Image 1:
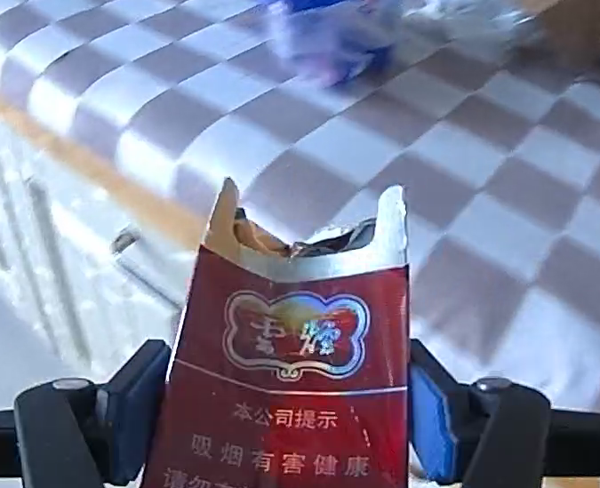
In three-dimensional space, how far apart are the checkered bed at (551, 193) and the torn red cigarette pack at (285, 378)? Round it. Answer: 8in
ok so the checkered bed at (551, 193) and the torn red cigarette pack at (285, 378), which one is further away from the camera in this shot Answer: the checkered bed
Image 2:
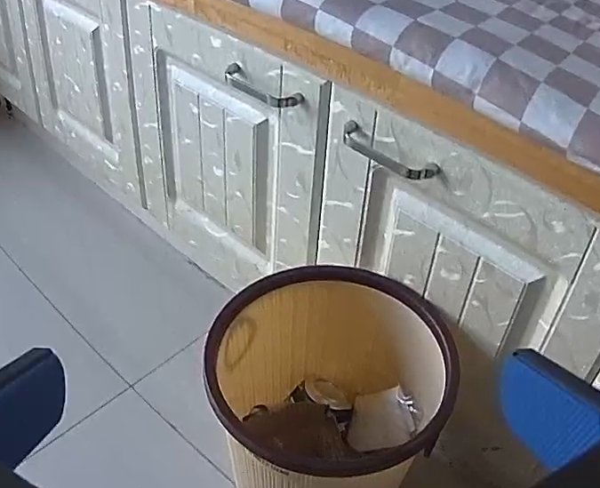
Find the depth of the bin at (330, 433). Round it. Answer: 28in
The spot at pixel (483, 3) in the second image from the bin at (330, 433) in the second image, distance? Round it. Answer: 19in
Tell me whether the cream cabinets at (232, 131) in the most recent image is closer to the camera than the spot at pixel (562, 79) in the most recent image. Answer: no
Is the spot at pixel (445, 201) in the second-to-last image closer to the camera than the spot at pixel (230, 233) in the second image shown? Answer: yes
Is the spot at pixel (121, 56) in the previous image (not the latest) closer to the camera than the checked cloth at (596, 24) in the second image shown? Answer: yes
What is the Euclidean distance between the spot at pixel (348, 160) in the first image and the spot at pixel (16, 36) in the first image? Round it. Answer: 9in
